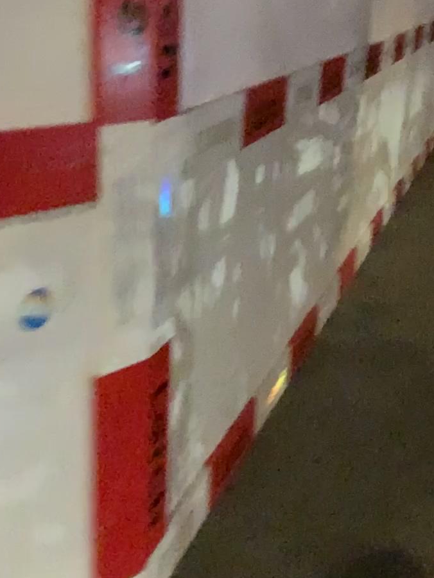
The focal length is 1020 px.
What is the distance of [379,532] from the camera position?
9.00 feet

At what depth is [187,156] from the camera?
2251 millimetres

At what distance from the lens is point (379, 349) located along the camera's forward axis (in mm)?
4111

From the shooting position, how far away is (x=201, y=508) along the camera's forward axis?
8.96ft

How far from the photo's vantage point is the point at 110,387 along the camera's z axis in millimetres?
2078

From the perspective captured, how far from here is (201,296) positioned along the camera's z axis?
2.49m

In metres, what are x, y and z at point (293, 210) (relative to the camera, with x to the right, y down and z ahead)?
(0.26, -0.27, 3.43)

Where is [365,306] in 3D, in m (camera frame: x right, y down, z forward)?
(0.67, 0.08, 4.61)

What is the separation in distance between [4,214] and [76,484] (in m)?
0.61

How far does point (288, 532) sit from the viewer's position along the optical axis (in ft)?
8.95

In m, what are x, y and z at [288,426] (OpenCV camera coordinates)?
(0.24, 0.46, 3.39)

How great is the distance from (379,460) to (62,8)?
74.9 inches

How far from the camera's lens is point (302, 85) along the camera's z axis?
10.7 ft

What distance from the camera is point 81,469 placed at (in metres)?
2.06
